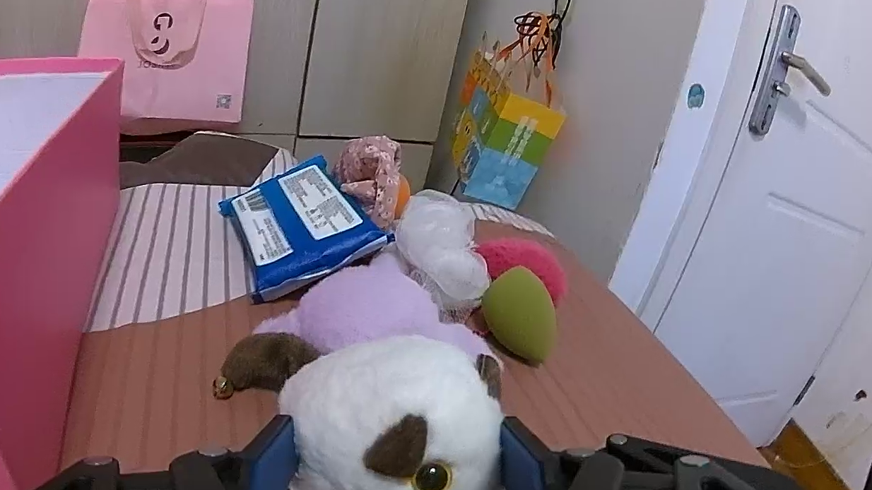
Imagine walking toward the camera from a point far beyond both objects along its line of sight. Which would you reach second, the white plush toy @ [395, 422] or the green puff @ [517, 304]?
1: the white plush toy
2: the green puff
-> 1: the white plush toy
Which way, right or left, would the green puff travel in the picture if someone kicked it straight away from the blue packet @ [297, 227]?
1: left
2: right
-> 2: right
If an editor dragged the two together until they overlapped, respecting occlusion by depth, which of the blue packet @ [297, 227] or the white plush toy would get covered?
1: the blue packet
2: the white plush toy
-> 1: the blue packet
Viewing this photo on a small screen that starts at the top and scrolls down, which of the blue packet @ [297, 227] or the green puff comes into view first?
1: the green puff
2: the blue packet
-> 2: the blue packet
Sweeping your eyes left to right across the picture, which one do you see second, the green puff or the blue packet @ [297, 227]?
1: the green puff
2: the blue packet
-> 1: the green puff
